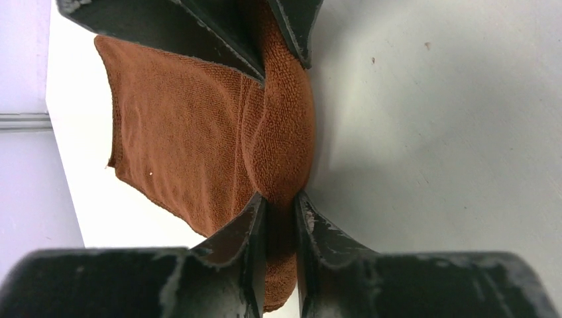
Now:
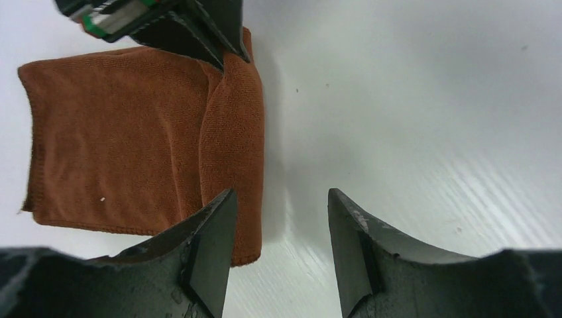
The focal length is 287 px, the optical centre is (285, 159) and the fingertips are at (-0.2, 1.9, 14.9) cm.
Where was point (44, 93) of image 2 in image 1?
[114, 63]
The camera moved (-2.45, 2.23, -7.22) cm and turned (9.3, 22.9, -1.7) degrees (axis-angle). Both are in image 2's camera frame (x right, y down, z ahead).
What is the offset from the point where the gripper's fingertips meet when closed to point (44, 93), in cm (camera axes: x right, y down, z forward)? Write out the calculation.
Same point in image 1: (114, 63)
Lens distortion: small
With the camera's turn undone = (114, 63) rotated by (-9.3, -22.9, 1.7) degrees = (-83, 75)
Parallax in x = -83 - 44 = -127 px
Pixels from centre = -83 - 285 = -368 px
Depth = (focal length · move right - pixels from centre · move ahead) / parallax = (287 · (-2.45) - (-368) · (-7.22)) / (-127) = (-703.15 - 2656.96) / (-127) = -3360.11 / (-127) = 26.5 cm
Right of the camera ≈ -22.5 cm
Down from the camera ≈ -6.2 cm
From the fingertips = (right, down, depth) - fingertips = (-22.5, -6.2, 26.5) - (-0.2, 1.9, 14.9) = (-22.3, -8.1, 11.6) cm
If I closed now, would that point be between the fingertips? no
